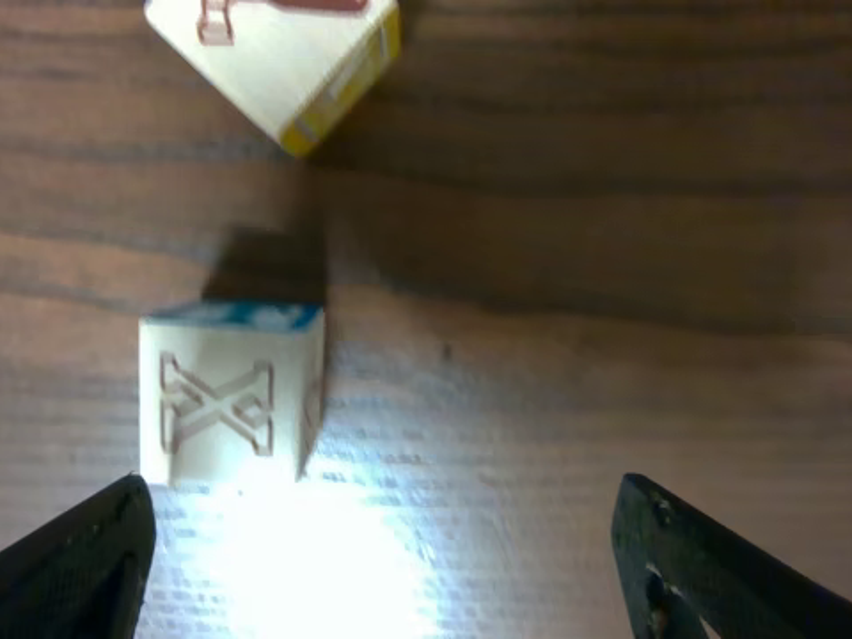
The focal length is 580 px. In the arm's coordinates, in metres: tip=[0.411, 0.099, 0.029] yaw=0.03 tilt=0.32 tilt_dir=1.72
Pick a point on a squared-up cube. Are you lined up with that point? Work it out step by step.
Squared-up cube: pixel (231, 354)
Where the gripper would land: (381, 446)
Offset right in the image ≈ -0.026 m
Offset up in the image ≈ 0.028 m
Image right, in the arm's axes = (cos(yaw), sin(yaw)) = (cos(0.03), sin(0.03)) = (1.000, 0.030)
Image up, in the arm's axes = (-sin(yaw), cos(yaw)) = (-0.030, 1.000)
Move = offset right × image right + offset up × image up = -0.026 × (1.000, 0.030) + 0.028 × (-0.030, 1.000) = (-0.027, 0.027) m
New position = tip + move = (0.411, 0.099) + (-0.027, 0.027) = (0.384, 0.126) m
Length of the move = √((-0.027)² + 0.027²) = 0.038 m
Lined up (within 0.02 m)? 0.038 ≥ 0.02, so no
